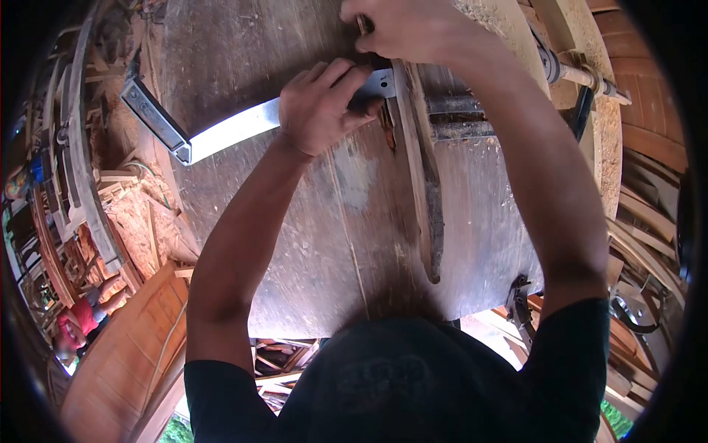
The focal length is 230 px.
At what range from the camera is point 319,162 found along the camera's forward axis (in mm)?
298

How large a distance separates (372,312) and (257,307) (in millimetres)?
224

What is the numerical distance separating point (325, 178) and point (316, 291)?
0.621 ft

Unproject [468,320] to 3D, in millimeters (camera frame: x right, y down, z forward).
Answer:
(1003, 797, 1587)

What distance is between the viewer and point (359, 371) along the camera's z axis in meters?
0.233

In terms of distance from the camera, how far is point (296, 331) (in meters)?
0.422

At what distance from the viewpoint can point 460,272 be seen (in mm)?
344

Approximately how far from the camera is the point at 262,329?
0.432 m

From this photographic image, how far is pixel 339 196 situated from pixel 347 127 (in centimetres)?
10.0

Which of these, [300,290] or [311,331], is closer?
[300,290]

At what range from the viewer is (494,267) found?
0.338 meters

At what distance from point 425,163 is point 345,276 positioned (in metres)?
0.226

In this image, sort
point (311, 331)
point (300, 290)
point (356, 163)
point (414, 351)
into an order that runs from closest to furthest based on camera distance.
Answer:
point (414, 351) < point (356, 163) < point (300, 290) < point (311, 331)

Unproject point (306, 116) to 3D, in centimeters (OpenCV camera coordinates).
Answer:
(-4.5, -11.5, 21.8)

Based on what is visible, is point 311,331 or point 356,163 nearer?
point 356,163

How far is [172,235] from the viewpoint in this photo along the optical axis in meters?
1.463

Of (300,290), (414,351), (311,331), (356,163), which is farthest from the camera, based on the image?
(311,331)

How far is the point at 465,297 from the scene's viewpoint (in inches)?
14.28

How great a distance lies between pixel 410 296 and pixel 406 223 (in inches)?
5.30

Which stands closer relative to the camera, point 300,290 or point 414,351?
point 414,351

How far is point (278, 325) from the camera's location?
418 millimetres

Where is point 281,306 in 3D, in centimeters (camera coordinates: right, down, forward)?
(-12.7, 15.4, 39.6)

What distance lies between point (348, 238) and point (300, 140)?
0.518 feet
